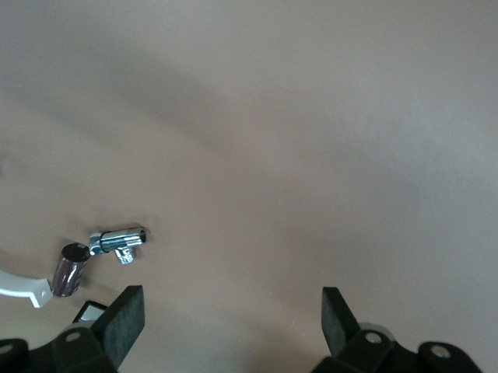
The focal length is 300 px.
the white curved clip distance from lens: 37 centimeters
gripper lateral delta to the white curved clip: left: 28 centimeters
